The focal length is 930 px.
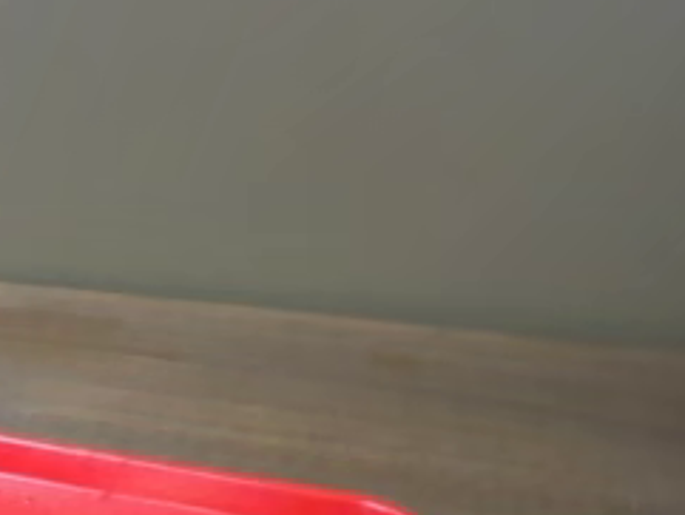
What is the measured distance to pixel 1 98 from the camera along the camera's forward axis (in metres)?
0.646

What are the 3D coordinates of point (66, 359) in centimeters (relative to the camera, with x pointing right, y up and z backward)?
(-17.4, -6.4, -56.3)

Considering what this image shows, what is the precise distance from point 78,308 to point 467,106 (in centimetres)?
29.8

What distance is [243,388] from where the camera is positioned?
1.770ft

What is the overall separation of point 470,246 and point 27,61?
0.330m

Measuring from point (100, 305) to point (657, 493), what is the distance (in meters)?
0.386

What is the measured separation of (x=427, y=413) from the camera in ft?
1.705

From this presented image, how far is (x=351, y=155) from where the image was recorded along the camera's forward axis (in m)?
0.622

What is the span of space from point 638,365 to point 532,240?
10.3 cm

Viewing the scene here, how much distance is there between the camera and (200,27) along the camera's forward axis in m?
0.609

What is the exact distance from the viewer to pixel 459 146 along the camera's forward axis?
0.609 meters

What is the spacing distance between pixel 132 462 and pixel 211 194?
0.261 metres

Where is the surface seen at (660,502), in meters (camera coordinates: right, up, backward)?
(0.151, -0.118, -0.449)

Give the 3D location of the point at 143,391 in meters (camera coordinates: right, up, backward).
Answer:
(-0.118, -0.079, -0.531)

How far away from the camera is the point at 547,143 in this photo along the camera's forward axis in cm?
60.0

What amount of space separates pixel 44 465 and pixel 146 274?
25.7 centimetres

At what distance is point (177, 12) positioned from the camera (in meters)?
0.607

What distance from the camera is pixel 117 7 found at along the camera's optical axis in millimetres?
612

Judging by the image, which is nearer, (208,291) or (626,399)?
(626,399)

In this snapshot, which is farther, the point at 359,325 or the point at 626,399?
the point at 359,325
